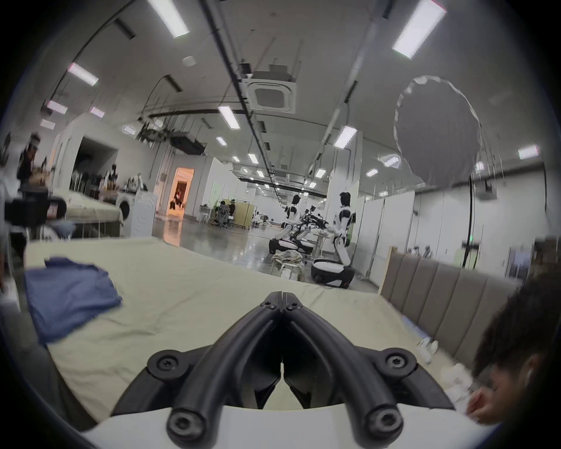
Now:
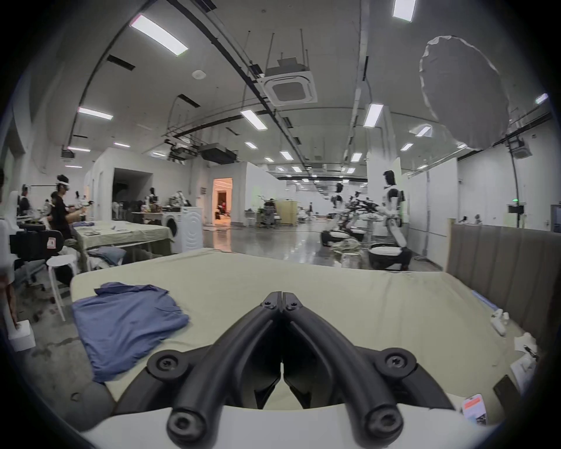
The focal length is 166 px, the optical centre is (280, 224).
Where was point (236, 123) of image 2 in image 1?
[211, 117]
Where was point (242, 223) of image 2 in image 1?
[196, 217]
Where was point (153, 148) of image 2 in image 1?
[126, 123]
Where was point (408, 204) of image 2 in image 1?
[360, 226]
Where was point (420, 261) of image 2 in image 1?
[363, 281]
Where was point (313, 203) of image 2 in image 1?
[269, 209]
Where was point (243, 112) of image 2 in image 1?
[220, 107]
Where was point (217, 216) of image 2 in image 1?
[172, 205]
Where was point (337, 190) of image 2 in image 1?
[293, 202]
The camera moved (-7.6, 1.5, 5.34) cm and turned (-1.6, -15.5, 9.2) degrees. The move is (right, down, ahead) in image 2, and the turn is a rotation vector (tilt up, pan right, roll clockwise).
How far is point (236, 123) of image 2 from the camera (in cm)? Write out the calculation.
Same point in image 1: (211, 117)
Lens distortion: too large to triangulate
Estimated depth ~ 728.9 cm
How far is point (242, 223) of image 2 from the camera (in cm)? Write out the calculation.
Same point in image 1: (196, 217)
Lens distortion: too large to triangulate
Estimated depth ~ 775.2 cm
